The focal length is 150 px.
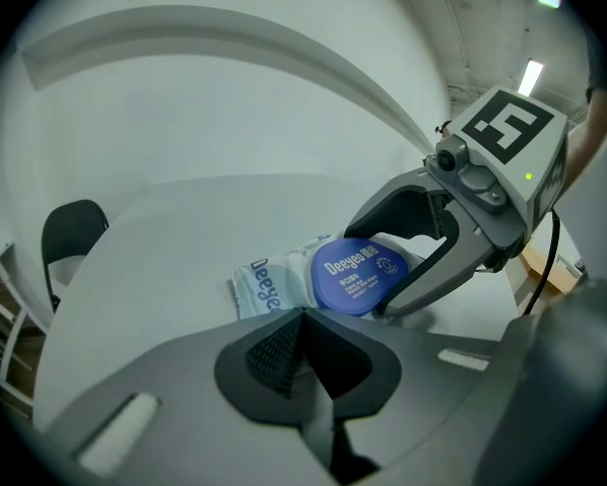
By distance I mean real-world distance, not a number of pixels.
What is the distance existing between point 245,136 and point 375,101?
3.724ft

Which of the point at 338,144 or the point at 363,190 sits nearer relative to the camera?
the point at 363,190

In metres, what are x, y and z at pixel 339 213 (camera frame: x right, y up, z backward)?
(0.084, 0.068, -0.346)

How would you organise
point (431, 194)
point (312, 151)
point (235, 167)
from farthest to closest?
point (312, 151), point (235, 167), point (431, 194)

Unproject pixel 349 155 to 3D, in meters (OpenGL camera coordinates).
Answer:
(0.364, 0.682, -1.063)

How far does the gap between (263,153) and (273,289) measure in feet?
2.594

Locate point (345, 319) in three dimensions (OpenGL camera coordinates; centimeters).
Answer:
(2.7, -4.9, -9.1)

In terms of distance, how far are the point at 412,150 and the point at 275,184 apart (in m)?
2.234

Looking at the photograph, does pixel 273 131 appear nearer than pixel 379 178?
Yes

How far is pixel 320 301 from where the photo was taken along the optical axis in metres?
0.115

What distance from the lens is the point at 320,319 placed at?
9.3 centimetres

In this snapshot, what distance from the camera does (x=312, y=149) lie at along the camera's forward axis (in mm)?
858

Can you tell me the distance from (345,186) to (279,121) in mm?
489

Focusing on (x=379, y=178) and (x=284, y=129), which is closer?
(x=284, y=129)

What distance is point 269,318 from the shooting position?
3.62 inches

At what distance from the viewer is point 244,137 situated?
23.99 inches

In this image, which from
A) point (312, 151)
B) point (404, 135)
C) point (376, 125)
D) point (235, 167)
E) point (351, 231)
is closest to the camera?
point (351, 231)

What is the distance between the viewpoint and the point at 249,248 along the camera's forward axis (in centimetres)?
19.6

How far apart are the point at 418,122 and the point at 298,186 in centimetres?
185.5

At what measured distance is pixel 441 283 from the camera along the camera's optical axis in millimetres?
79

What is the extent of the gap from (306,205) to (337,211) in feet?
0.258

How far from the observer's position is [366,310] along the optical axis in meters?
0.114

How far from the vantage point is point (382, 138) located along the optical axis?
1.175m
